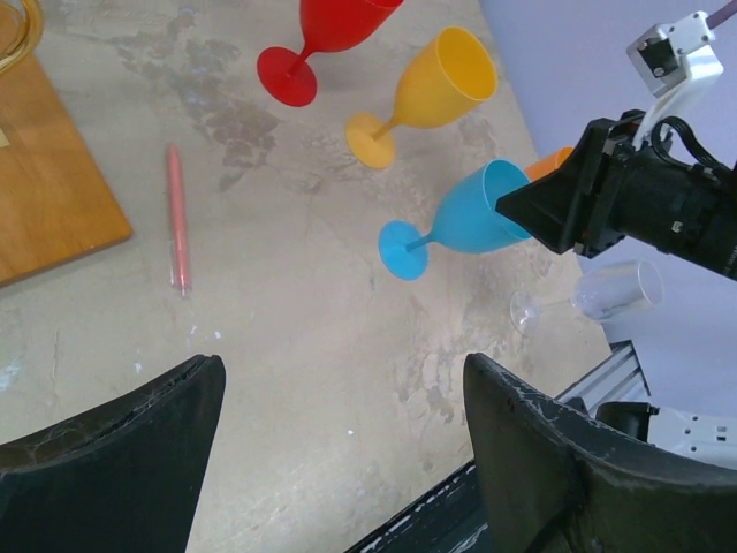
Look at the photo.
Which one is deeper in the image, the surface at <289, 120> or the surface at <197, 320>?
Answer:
The surface at <289, 120> sits farther back.
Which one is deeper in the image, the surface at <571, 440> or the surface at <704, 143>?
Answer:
The surface at <704, 143> sits farther back.
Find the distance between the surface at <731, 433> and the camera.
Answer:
About 480 mm from the camera.
